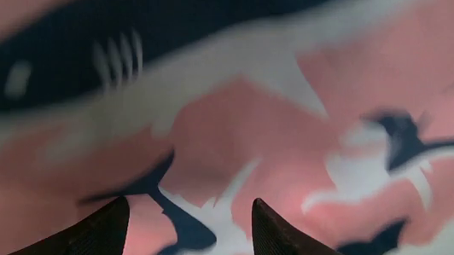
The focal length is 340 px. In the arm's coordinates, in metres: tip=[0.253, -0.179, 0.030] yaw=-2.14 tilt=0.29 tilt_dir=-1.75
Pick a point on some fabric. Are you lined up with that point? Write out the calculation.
Fabric: pixel (196, 88)
Where the gripper would land: (179, 176)
Gap right in the picture ≈ 0.008 m
Gap up in the picture ≈ 0.048 m
Picture right, in the arm's axes = (cos(yaw), sin(yaw)) = (cos(-2.14), sin(-2.14)) = (-0.539, -0.842)
Picture up, in the arm's axes = (-sin(yaw), cos(yaw)) = (0.842, -0.539)
Move = gap right × picture right + gap up × picture up = 0.008 × (-0.539, -0.842) + 0.048 × (0.842, -0.539) = (0.036, -0.033) m
Goal = tip + move = (0.253, -0.179) + (0.036, -0.033) = (0.289, -0.212) m
Length of the move = √(0.036² + (-0.033)²) = 0.049 m
Lined up (within 0.02 m)? 0.049 ≥ 0.02, so no
